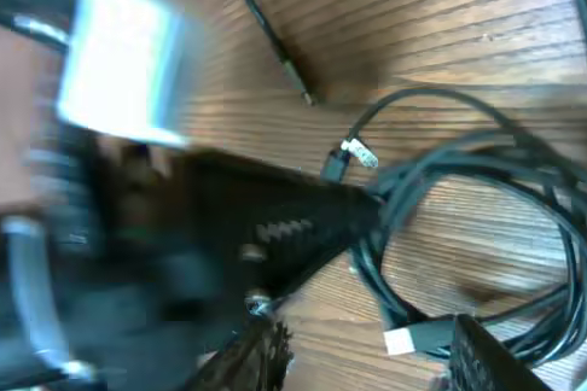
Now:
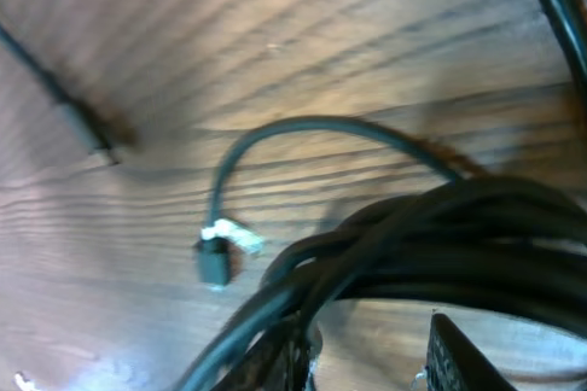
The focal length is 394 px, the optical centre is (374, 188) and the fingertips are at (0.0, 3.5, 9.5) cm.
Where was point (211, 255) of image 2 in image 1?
[339, 161]
